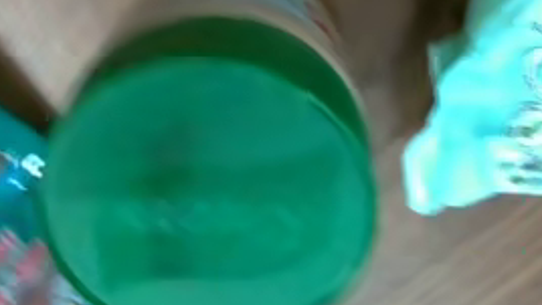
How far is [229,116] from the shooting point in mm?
117

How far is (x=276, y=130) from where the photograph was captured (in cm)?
11.8

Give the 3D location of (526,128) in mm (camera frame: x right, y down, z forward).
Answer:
(66, -6, 174)

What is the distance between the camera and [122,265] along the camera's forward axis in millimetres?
129

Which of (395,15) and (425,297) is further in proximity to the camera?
(425,297)

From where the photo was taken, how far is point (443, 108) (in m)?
0.178

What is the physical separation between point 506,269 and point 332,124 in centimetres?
14.6

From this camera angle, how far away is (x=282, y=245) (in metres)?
0.127

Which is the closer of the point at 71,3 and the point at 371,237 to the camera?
the point at 371,237

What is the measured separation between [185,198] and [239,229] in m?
0.012

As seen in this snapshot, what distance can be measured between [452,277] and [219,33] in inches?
6.00

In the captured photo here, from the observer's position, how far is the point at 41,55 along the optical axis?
0.200 meters

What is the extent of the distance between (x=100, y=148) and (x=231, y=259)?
1.31 inches

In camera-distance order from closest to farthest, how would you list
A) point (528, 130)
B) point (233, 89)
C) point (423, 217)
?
point (233, 89), point (528, 130), point (423, 217)

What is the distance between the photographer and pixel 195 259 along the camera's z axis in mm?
128

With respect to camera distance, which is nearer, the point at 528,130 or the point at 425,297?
the point at 528,130

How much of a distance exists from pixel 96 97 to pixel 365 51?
103 mm

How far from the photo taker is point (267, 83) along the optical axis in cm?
11.5

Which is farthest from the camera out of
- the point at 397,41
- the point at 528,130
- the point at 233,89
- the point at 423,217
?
the point at 423,217

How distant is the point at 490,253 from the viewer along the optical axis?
23.3 centimetres

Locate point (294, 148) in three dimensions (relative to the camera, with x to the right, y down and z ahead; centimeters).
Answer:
(0.4, -0.1, 11.9)

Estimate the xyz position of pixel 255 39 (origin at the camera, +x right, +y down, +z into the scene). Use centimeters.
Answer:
(-0.3, -2.1, 12.5)
